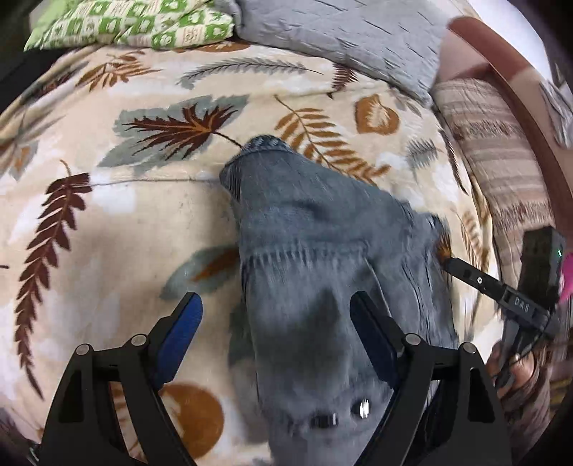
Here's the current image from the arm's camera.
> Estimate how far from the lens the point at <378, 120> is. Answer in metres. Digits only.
0.327
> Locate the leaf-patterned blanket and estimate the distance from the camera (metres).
<107, 233>, 0.138 m
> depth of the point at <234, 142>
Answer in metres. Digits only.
0.208
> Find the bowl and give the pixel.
Not in the image.
